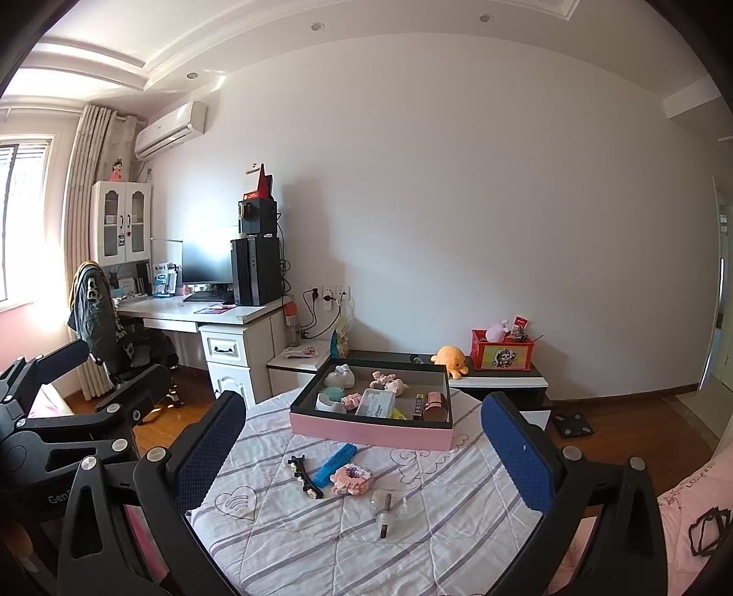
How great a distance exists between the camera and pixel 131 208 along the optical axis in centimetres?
171.1

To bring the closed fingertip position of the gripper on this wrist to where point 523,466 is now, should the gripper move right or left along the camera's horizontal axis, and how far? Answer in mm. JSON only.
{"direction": "right", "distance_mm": 51}

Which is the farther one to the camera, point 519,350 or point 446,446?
point 519,350

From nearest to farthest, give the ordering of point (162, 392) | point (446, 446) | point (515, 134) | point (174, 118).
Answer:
point (162, 392), point (446, 446), point (515, 134), point (174, 118)

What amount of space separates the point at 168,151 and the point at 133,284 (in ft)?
4.053

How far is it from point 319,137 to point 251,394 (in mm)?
1566

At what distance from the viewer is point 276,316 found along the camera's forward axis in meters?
1.559

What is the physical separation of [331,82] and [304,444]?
79.70 inches

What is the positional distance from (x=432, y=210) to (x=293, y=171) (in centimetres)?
89.7

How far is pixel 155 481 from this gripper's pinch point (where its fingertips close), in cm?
9.7

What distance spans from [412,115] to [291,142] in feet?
2.605

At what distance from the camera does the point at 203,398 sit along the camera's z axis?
182.3 centimetres

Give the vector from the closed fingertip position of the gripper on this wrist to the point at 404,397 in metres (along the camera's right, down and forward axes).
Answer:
(0.094, 0.146, 0.467)

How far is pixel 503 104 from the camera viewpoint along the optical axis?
123.5 centimetres

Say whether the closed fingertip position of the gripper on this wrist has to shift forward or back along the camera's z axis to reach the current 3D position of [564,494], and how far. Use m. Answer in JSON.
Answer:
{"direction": "back", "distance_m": 0.083}

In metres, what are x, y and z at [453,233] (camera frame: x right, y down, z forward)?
(0.520, -0.457, 1.494)

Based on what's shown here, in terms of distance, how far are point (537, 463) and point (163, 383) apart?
0.168 metres

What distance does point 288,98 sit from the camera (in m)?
1.490

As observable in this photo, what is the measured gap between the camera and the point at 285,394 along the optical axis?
615mm

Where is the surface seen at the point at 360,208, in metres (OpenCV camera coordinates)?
(-0.005, -0.615, 1.568)

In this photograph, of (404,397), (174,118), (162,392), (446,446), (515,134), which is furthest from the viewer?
(174,118)

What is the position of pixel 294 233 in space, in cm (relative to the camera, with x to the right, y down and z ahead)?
(-41.6, -50.3, 167.8)

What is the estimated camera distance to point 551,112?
3.806 feet

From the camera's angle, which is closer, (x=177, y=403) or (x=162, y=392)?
(x=162, y=392)

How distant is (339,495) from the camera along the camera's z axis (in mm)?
336

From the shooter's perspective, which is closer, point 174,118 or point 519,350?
point 519,350

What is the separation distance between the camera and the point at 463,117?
131.9 cm
